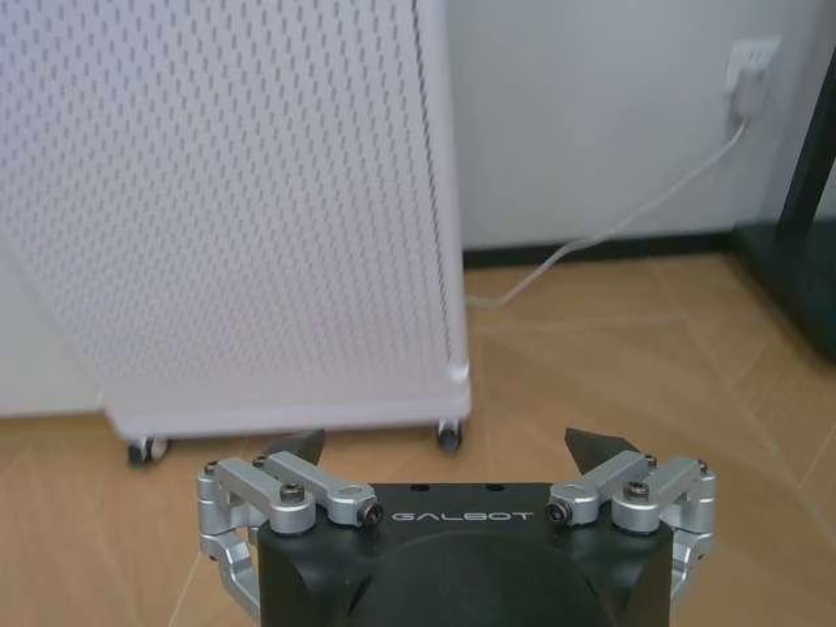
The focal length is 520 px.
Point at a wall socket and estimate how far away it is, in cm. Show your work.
Location: (753, 55)
Edges: (739, 40), (758, 71)
Size in the image = sqrt((758 - 739)**2 + (71 - 40)**2) = 36 px
Physical size ~ 6.7 cm
Depth = focal length * physical size / size in the image = 520 * 6.7 / 36 = 96.8 cm
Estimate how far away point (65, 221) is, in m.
0.592
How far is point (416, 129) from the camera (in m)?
0.524
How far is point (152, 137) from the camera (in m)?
0.534
